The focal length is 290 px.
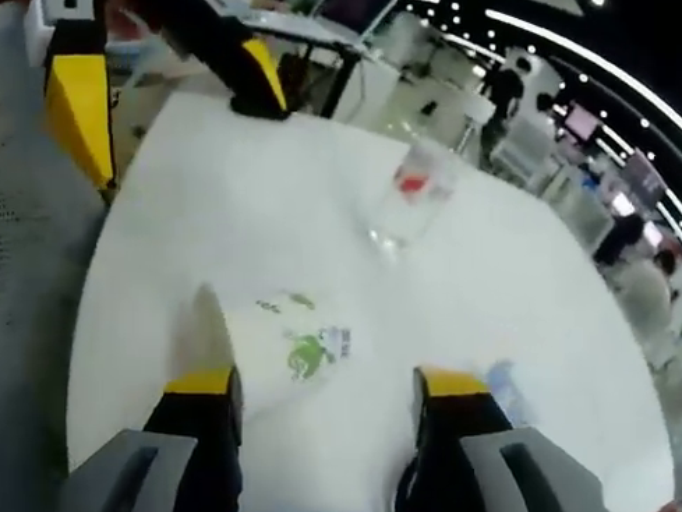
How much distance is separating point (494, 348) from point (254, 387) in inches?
10.09

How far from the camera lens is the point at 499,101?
2.711 m

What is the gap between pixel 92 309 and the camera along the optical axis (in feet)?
0.457

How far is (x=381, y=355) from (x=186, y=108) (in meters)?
0.403

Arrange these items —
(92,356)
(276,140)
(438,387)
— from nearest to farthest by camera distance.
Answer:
1. (438,387)
2. (92,356)
3. (276,140)

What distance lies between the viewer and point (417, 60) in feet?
13.597

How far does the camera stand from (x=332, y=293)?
0.238m

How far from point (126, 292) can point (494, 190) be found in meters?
0.747

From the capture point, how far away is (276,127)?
401 mm

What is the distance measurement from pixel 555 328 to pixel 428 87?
4.874 metres

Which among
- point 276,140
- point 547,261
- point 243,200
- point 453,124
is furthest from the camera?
point 547,261

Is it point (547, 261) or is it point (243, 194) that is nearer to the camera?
point (243, 194)

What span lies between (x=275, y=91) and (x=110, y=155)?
10.1 cm

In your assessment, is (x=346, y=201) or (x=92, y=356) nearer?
(x=92, y=356)

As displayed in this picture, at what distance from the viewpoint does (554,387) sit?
267 mm

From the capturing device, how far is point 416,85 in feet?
13.859

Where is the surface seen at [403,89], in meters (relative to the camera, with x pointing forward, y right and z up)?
(4.285, 1.075, 2.731)

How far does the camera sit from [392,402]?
0.626ft

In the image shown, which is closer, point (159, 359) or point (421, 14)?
point (159, 359)

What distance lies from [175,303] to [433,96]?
5058mm

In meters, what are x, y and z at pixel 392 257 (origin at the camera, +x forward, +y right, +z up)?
(0.301, 0.053, -0.002)

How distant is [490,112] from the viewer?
21.0 cm

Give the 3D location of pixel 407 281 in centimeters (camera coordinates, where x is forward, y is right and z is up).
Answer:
(28.6, 6.6, -2.5)
